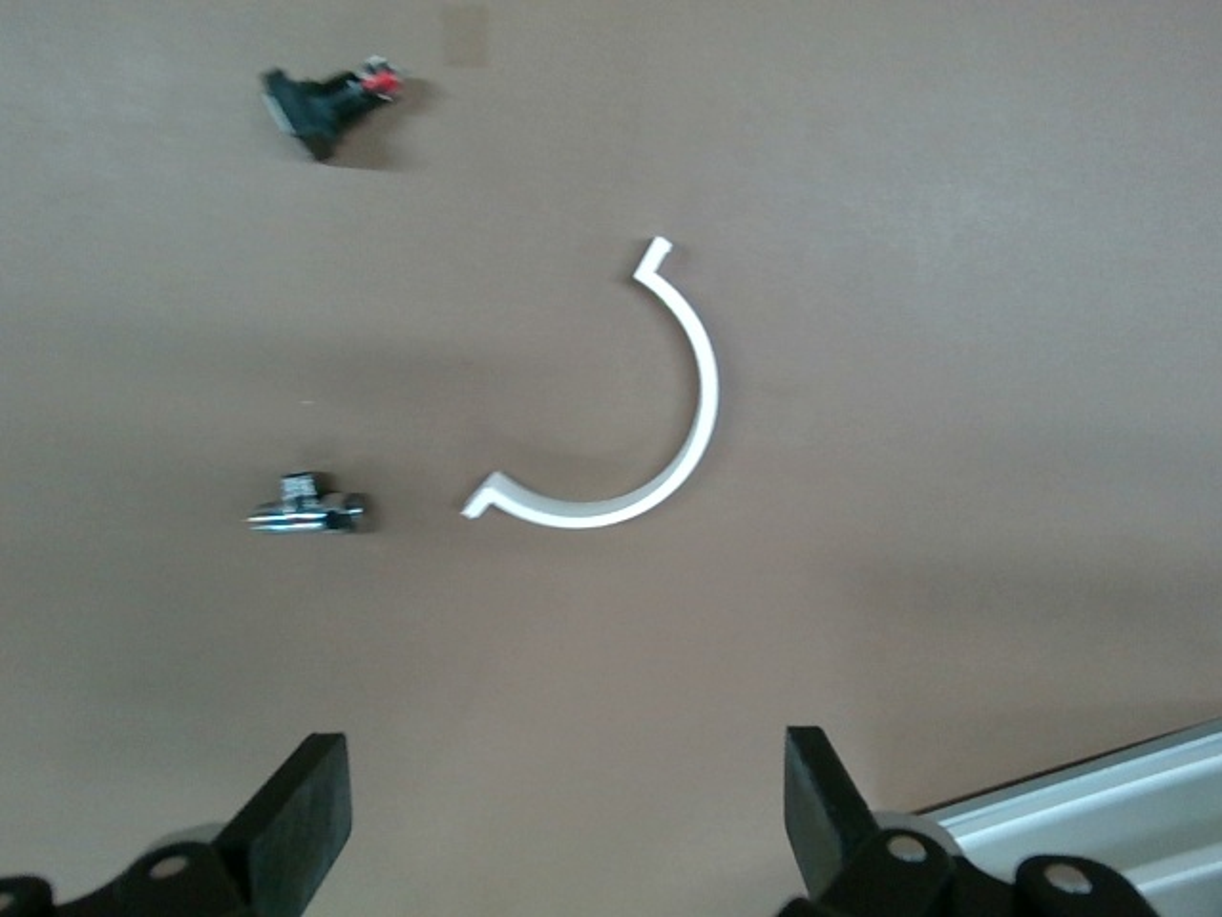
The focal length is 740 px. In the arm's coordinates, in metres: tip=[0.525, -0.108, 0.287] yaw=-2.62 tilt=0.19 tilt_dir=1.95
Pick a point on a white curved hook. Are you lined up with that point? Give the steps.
White curved hook: pixel (499, 491)
Going straight down, the gripper lands at: (612, 438)
Gap right in the picture ≈ -0.067 m
Gap up in the picture ≈ -0.028 m
Picture right, in the arm's axes = (cos(yaw), sin(yaw)) = (cos(-2.62), sin(-2.62)) = (-0.867, -0.498)
Picture up, in the arm's axes = (-sin(yaw), cos(yaw)) = (0.498, -0.867)
Move = gap right × picture right + gap up × picture up = -0.067 × (-0.867, -0.498) + (-0.028) × (0.498, -0.867) = (0.044, 0.058) m
New position = tip + move = (0.525, -0.108) + (0.044, 0.058) = (0.569, -0.050) m
Length of the move = √(0.044² + 0.058²) = 0.073 m
Lined up (within 0.02 m)? 0.073 ≥ 0.02, so no
